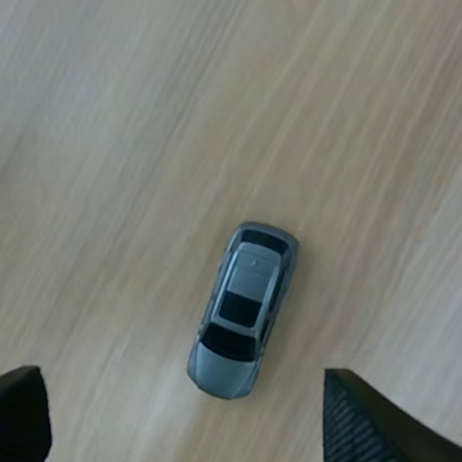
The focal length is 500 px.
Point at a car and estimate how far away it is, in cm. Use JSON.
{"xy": [245, 310], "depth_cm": 18.1}
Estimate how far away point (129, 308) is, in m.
0.203
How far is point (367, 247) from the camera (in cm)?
19.8
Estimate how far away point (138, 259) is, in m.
0.202
